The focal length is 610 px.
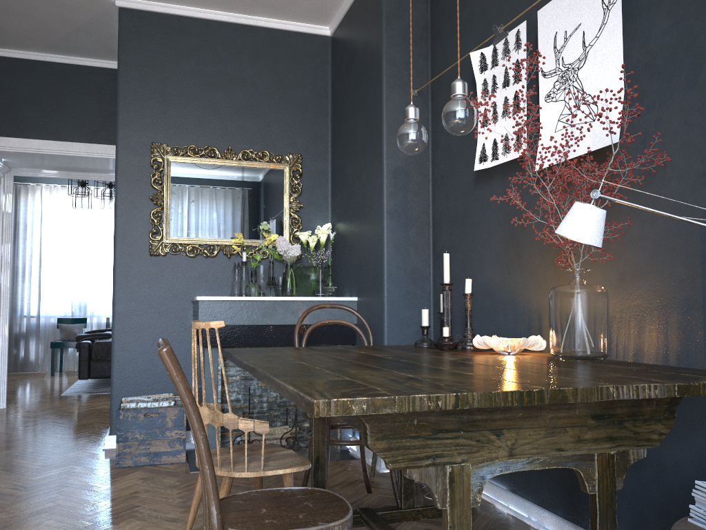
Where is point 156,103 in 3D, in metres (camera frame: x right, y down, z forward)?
(-1.35, -1.18, 4.19)

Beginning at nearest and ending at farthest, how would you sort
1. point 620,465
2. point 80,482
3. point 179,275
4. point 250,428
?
point 620,465 < point 250,428 < point 80,482 < point 179,275

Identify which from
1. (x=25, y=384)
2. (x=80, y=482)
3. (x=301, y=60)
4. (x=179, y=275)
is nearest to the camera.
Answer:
(x=80, y=482)

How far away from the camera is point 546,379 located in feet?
4.53

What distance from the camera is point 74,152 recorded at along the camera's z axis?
16.6ft

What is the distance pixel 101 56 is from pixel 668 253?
15.6ft

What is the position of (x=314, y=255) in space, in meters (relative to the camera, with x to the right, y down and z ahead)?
(-0.28, -0.14, 4.47)

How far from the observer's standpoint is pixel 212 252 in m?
4.21

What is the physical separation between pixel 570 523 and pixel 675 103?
154 cm

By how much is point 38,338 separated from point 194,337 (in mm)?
8083

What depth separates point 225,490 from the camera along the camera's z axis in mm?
1954

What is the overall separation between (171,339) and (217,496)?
2942 mm

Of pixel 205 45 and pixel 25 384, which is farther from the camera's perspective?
pixel 25 384

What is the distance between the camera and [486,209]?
9.75 ft

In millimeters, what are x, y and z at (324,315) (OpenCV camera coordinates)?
(-180, 253, 3842)

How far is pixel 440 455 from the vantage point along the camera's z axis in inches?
52.3

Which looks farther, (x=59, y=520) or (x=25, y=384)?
(x=25, y=384)

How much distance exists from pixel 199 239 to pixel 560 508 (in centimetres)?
284

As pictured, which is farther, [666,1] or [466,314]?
[466,314]

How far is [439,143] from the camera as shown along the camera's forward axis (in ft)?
11.4

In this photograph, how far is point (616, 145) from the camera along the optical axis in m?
2.13

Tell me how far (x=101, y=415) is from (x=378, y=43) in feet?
12.4

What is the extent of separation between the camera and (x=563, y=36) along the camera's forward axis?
2.27 m
